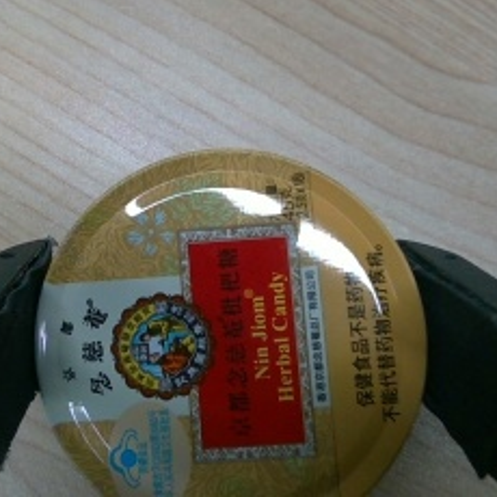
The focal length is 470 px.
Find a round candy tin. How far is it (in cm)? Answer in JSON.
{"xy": [234, 331], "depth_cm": 7.2}
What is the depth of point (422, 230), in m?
0.106
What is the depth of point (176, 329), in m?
0.073
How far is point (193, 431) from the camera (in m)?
0.071
